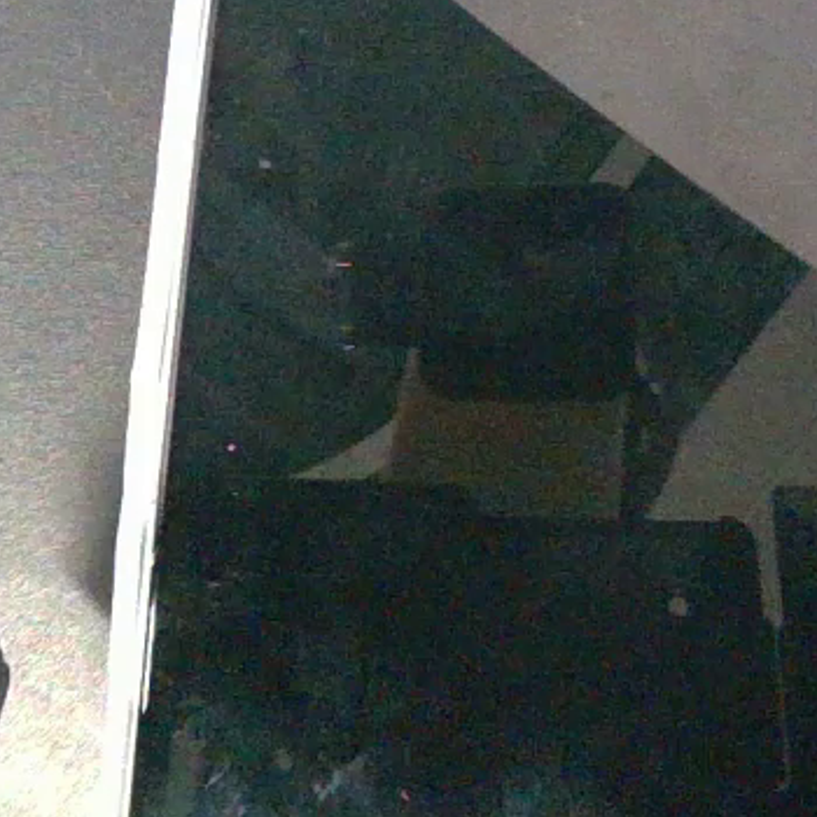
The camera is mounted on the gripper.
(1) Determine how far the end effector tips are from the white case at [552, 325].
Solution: 3.4cm
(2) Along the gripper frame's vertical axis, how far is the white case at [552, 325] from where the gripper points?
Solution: up 2.5cm
